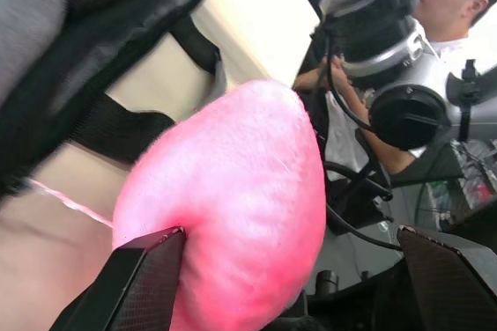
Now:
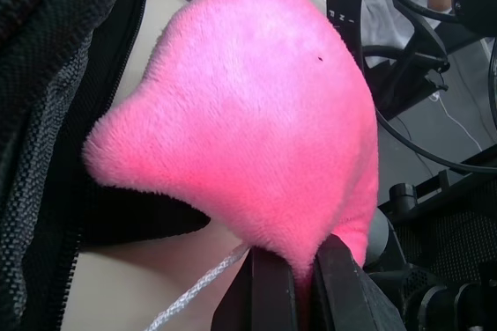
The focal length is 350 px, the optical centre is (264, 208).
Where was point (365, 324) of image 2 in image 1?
on the gripper
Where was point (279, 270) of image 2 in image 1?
on the gripper
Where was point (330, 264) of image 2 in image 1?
on the gripper
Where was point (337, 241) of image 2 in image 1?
on the gripper
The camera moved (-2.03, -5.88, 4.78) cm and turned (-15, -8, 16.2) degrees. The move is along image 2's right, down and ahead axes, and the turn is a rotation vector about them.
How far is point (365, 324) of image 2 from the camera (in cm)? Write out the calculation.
In image 1: it moves with the camera, so can't triangulate
Depth by eye ≈ 6.1 cm
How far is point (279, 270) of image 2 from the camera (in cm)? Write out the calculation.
In image 1: it moves with the camera, so can't triangulate
Depth by eye ≈ 6.9 cm
